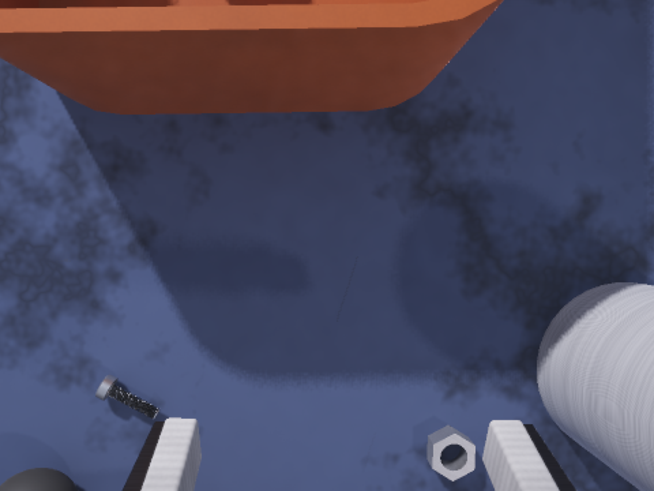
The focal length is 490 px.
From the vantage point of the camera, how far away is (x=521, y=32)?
0.20 m

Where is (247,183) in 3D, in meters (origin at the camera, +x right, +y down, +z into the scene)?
(-0.031, -0.024, 0.191)

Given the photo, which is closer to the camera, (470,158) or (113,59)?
(113,59)

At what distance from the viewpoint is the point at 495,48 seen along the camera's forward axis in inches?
7.70

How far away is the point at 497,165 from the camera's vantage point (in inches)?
7.75

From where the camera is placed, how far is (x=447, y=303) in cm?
19.7

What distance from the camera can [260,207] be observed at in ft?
0.63

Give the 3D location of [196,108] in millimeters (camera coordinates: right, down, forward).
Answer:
(-49, -51, 182)

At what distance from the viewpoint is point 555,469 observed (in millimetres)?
108

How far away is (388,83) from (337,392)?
0.12 metres

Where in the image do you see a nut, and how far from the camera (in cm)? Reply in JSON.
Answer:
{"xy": [459, 461], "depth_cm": 19.5}

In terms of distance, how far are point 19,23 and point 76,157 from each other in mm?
85

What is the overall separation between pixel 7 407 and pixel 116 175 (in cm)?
10.1

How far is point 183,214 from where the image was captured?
0.19 metres

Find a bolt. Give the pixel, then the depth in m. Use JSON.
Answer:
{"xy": [124, 397], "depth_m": 0.184}

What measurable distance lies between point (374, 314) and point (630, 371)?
3.34 inches

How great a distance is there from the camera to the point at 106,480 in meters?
0.19
